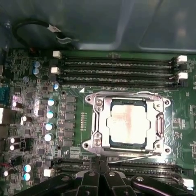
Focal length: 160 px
Input: Tell me if the cpu located at x=128, y=123 is beyond 10 in from the camera.
Output: no
Input: Looking at this photo, what's the depth of point x=83, y=129? In inches, please.
Output: Point x=83, y=129 sits about 7.7 in away.
Input: Which one is closer up, point x=195, y=26 or point x=44, y=66?
Output: The nearer one is point x=195, y=26.
